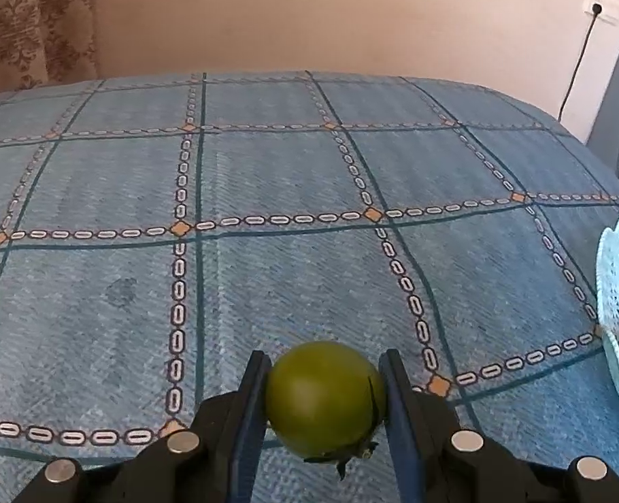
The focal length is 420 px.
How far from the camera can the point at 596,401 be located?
0.18 metres

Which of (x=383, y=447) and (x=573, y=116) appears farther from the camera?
(x=573, y=116)

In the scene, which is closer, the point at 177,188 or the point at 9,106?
the point at 177,188

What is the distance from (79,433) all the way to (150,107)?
31.4 cm

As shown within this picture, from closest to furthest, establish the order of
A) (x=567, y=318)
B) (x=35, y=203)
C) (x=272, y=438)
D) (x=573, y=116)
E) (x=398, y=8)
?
(x=272, y=438) → (x=567, y=318) → (x=35, y=203) → (x=398, y=8) → (x=573, y=116)

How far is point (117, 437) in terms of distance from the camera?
155 millimetres

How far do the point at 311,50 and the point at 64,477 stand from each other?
114.5 centimetres

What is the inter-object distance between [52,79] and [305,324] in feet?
3.33

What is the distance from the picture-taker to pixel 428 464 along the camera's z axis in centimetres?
7.3

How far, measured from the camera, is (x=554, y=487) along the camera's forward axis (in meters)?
0.07

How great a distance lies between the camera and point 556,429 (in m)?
0.17

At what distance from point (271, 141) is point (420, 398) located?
27.9 centimetres

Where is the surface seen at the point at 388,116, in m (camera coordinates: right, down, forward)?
(0.078, -0.135, 0.399)

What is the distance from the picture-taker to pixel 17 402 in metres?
0.15

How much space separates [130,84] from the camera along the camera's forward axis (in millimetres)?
416

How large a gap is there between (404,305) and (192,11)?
1.01 m

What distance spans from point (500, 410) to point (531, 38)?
1309 mm

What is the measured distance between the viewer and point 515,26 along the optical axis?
1.04 m

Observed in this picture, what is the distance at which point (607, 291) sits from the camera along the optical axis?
8.09 inches

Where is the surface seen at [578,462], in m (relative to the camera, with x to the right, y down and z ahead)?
(0.055, 0.043, 0.064)

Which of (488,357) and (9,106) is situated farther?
(9,106)

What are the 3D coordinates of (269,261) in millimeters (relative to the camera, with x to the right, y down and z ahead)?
(-23, 5, 242)

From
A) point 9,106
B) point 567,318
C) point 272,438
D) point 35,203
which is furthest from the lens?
point 9,106
